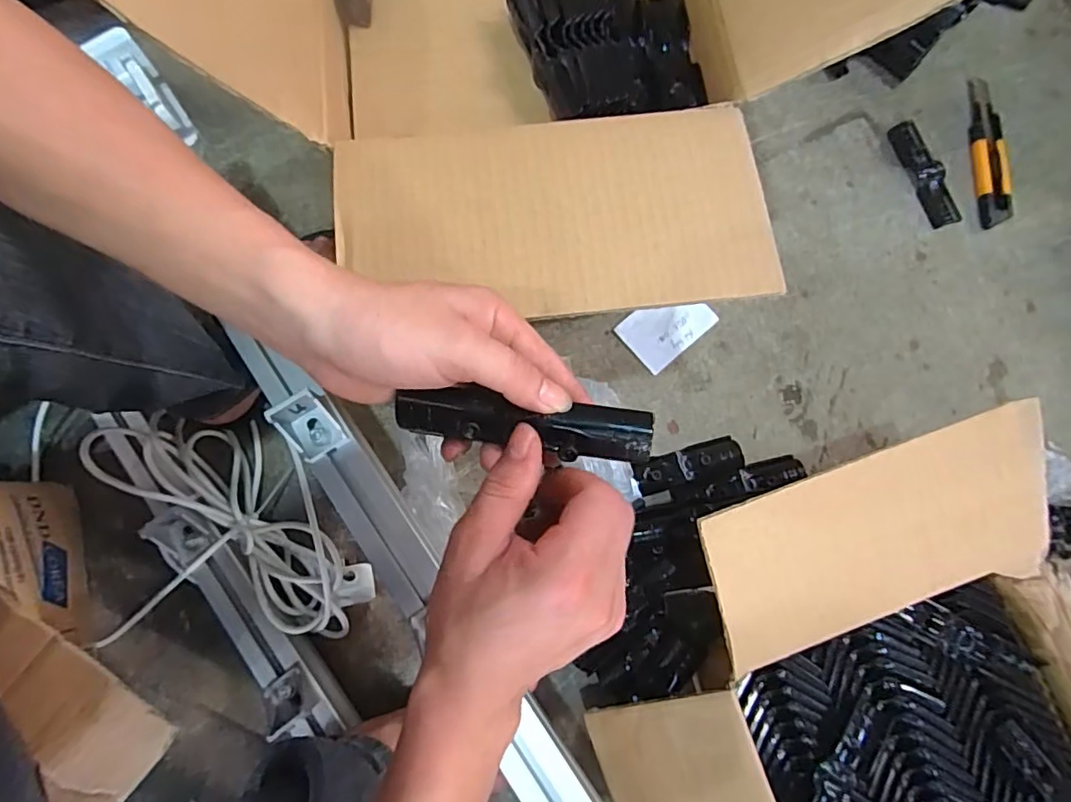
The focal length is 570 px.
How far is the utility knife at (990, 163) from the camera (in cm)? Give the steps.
Opposite edges: (979, 78), (996, 225)
True size across the view ~ 16.9 cm
Size in the image = sqrt((996 - 979)**2 + (225 - 78)**2) = 148 px
Distance from the camera = focal length * true size / size in the image = 570 * 16.9 / 148 = 65.1 cm
